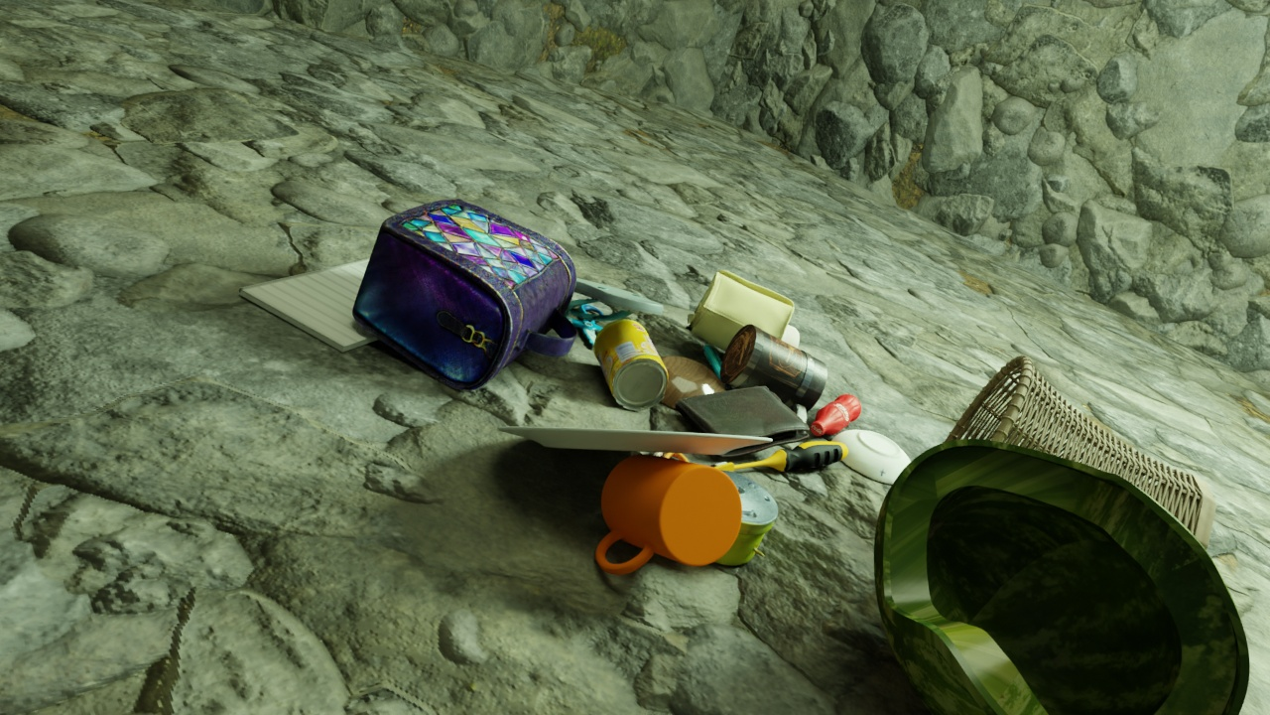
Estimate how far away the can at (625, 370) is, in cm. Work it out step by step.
Edges: (613, 321), (650, 407)
Actual span parallel to the image plane: about 10.7 cm
Span in pixels = sqrt((650 - 613)^2 + (407 - 321)^2) = 94 px
Focal length: about 910 px
Distance = focal length * actual span / span in pixels = 910 * 10.7 / 94 = 103.6 cm
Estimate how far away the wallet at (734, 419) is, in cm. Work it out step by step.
Edges: (675, 406), (808, 436)
Actual span parallel to the image plane: about 15.2 cm
Span in pixels = sqrt((808 - 675)^2 + (436 - 406)^2) = 136 px
Distance = focal length * actual span / span in pixels = 910 * 15.2 / 136 = 101.7 cm
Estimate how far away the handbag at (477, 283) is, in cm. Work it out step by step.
Edges: (357, 294), (573, 294)
Actual span parallel to the image plane: about 23.5 cm
Span in pixels = 573 - 357 = 216 px
Distance = focal length * actual span / span in pixels = 910 * 23.5 / 216 = 99.0 cm
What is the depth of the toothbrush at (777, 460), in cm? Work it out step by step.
Edges: (718, 469), (848, 447)
Actual span parallel to the image plane: about 14.2 cm
Span in pixels = sqrt((848 - 718)^2 + (469 - 447)^2) = 132 px
Distance = focal length * actual span / span in pixels = 910 * 14.2 / 132 = 97.9 cm
